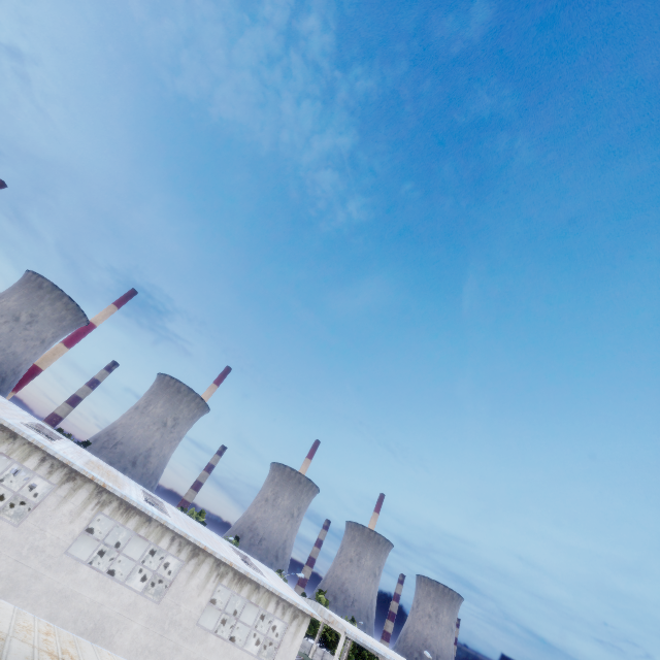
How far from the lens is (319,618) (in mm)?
21547

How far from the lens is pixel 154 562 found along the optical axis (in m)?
30.6

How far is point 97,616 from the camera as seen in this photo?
636 inches

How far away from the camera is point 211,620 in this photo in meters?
29.0

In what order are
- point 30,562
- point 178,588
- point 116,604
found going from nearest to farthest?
point 30,562 → point 116,604 → point 178,588

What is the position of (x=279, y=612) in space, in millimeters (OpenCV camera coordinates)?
(-3143, 17721, 20734)

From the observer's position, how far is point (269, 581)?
2217cm

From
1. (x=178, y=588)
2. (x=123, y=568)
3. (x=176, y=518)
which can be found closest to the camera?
(x=178, y=588)

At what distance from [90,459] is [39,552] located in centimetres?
649

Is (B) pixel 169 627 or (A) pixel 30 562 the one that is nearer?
(A) pixel 30 562

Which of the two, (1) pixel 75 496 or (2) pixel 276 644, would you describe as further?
(2) pixel 276 644

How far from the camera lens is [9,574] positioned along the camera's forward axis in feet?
49.2

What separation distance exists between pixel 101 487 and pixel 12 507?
17.4 metres

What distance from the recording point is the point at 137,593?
17.3 m

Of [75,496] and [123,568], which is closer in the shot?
[75,496]

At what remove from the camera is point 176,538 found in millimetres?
18906

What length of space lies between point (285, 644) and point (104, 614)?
35.1 feet

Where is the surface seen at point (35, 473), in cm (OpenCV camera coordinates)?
(-1474, 720, 1652)

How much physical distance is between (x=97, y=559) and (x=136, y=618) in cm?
1628

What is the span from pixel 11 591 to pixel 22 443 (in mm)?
6392

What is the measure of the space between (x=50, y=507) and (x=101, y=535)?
17018 mm

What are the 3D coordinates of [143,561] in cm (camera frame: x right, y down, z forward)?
(-1706, 2122, 3025)

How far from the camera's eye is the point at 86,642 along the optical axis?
903 centimetres
